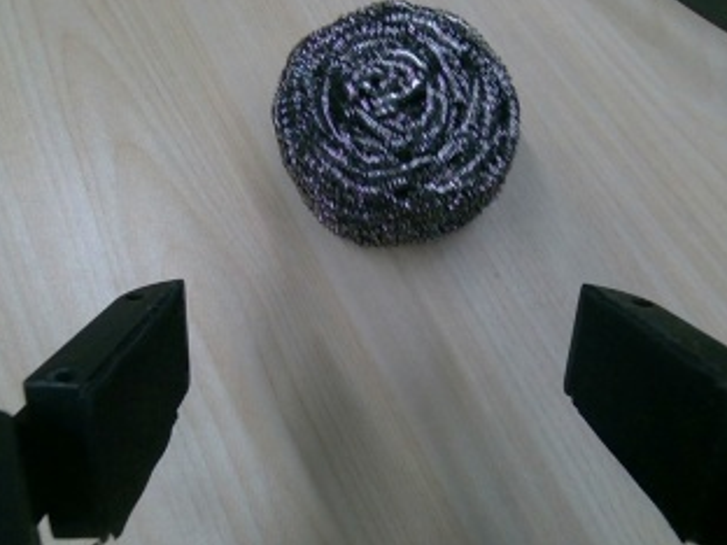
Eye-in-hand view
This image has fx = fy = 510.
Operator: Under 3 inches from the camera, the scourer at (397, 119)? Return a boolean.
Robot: false
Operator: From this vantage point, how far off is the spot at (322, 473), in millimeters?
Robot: 135
